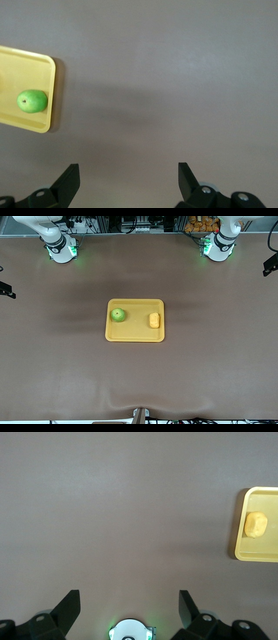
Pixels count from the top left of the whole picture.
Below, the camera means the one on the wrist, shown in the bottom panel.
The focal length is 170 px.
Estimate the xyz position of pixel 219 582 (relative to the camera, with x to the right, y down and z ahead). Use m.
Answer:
(0.313, 0.176, 0.664)

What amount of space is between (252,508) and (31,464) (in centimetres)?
79.9

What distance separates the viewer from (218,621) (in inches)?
4.06

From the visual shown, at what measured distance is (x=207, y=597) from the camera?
681 mm

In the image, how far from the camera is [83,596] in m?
0.712

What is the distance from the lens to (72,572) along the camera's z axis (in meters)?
0.687

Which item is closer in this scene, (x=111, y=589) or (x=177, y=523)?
(x=177, y=523)

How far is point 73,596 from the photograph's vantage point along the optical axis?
137 millimetres

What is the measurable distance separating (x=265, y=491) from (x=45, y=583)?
0.911 m

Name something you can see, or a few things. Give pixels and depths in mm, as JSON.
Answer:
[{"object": "potato", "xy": [255, 524], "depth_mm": 565}, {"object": "tray", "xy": [256, 555], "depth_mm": 624}]

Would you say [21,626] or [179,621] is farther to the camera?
[179,621]

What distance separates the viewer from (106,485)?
1.956ft

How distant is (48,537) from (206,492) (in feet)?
2.024

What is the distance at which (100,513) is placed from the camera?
62.2 centimetres

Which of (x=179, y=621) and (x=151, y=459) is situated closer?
(x=151, y=459)

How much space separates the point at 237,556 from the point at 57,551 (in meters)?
0.688

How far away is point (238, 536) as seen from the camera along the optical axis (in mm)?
604

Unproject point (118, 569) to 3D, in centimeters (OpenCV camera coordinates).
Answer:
(-8.9, 12.5, 67.2)
